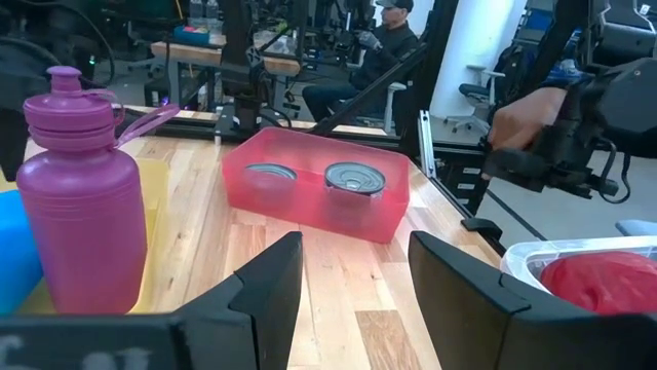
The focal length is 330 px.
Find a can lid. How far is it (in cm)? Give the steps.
Pixel: (352, 176)
Edges: (325, 171), (384, 183)
Apparent size = sqrt((384 - 325)^2 + (183 - 171)^2) = 60 px
Physical size ≈ 8.1 cm
Depth = focal length * physical size / apparent size = 330 * 8.1 / 60 = 44.5 cm
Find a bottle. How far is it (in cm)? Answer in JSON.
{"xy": [78, 185], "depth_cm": 21.2}
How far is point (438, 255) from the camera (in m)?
0.09
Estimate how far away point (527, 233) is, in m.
2.30
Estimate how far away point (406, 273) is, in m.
0.40
